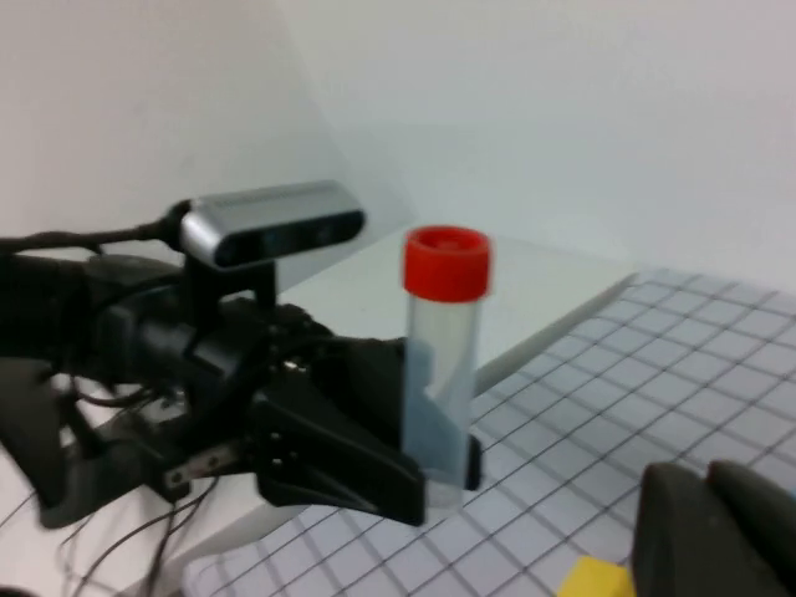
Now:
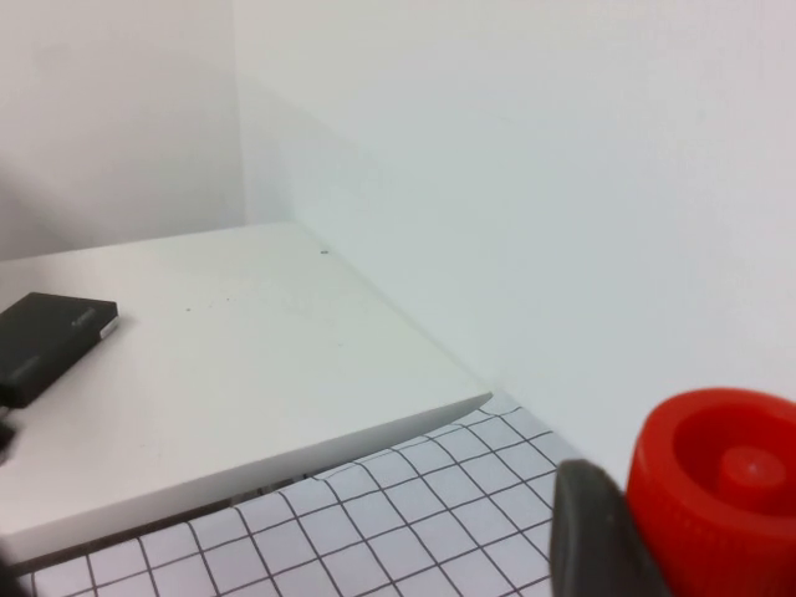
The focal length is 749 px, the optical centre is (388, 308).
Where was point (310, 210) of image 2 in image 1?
[434, 199]
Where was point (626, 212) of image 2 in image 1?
[684, 57]
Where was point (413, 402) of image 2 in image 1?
[571, 300]
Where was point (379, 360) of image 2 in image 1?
[532, 282]
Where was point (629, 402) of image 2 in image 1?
[751, 215]
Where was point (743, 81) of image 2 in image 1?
out of view
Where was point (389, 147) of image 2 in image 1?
[479, 109]
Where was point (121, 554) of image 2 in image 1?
hidden
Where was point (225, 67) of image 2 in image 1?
[327, 115]
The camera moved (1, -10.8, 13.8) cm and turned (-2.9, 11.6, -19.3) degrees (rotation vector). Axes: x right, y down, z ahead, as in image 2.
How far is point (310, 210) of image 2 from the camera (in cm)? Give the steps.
Match in image 1: (434, 199)
Lens distortion: small
With the camera's turn undone = (434, 199) rotated by (2.9, -11.6, 19.3) degrees = (325, 156)
Disparity in y = 156 - 210 = -54 px
Pixels from centre = 156 - 308 = -152 px
Depth = (focal length × move down - pixels from centre × move ahead) / disparity = (749 × (-10.8) - (-152) × 13.8) / (-54) = (-8089.2 - (-2097.6)) / (-54) = -5991.6 / (-54) = 111.0 cm
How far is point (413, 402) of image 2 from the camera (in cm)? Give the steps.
Match in image 1: (571, 300)
Lens distortion: small
With the camera's turn undone = (571, 300) rotated by (2.9, -11.6, 19.3) degrees = (417, 298)
Disparity in y = 298 - 402 = -104 px
Pixels from centre = 298 - 308 = -10 px
Depth = (focal length × move down - pixels from centre × move ahead) / disparity = (749 × (-10.8) - (-10) × 13.8) / (-104) = (-8089.2 - (-138)) / (-104) = -7951.2 / (-104) = 76.5 cm
